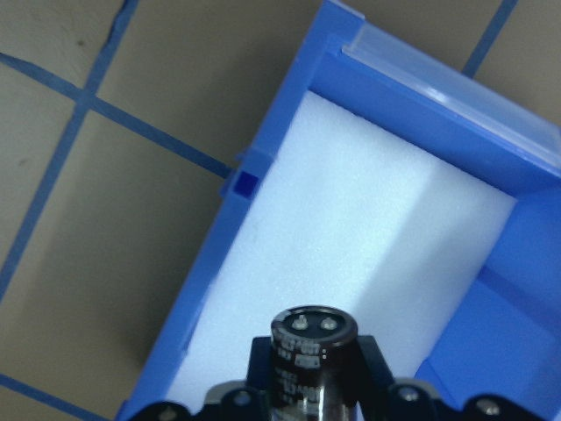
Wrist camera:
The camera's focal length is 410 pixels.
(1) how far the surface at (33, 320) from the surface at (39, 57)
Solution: About 21 cm apart.
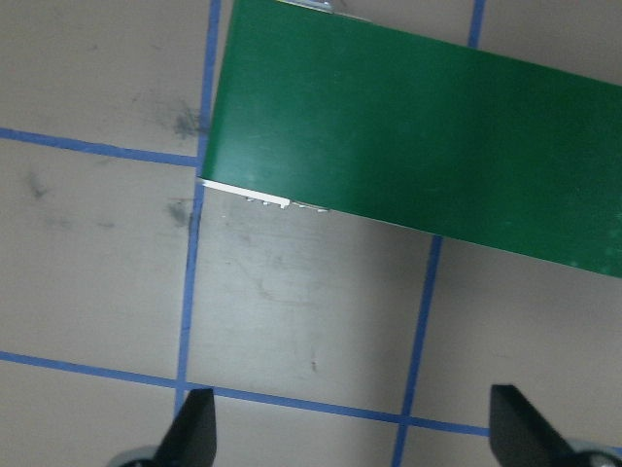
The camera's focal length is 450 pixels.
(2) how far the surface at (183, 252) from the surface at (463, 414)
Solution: About 34 cm apart.
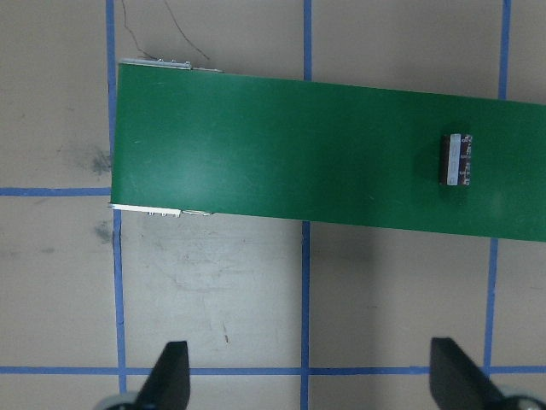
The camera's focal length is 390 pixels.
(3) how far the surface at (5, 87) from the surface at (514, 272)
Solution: About 68 cm apart.
